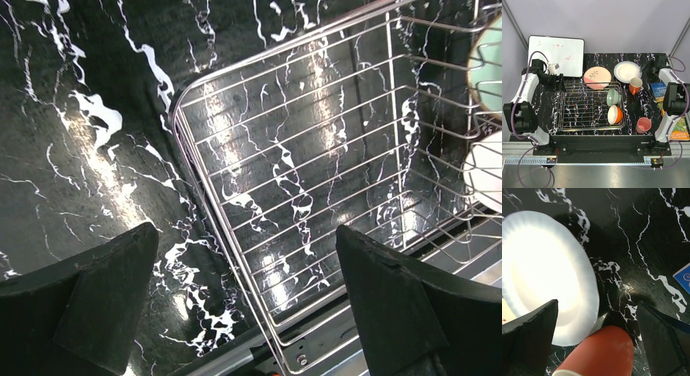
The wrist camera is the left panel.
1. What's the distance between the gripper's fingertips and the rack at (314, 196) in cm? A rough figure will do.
20cm
